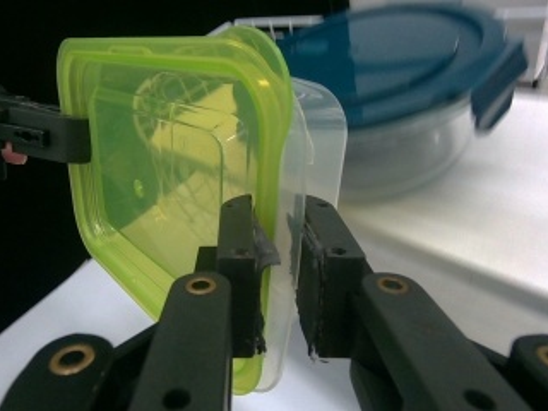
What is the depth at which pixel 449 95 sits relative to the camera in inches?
6.75

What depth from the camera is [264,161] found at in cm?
9.3

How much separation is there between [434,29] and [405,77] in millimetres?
53

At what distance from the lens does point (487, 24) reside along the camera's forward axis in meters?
0.202

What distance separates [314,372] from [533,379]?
33.7 centimetres

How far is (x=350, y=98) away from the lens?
19.4cm

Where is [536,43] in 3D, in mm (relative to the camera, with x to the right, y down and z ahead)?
(992, -614, 1493)

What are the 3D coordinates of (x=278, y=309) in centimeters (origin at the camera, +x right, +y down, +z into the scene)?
(0.1, 2.7, 9.7)

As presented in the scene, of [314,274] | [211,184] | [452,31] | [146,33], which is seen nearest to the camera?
[314,274]

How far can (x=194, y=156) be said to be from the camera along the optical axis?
0.570 ft

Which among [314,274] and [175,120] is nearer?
[314,274]

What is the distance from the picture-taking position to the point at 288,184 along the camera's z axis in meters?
0.093

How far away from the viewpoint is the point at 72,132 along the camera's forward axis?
0.598 feet

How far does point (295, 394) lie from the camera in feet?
1.154

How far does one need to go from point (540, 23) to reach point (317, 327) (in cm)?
181.2

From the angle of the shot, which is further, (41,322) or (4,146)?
(41,322)

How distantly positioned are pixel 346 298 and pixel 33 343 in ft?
1.773

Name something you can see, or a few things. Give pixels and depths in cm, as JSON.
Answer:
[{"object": "held container", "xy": [401, 77], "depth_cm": 19.4}]
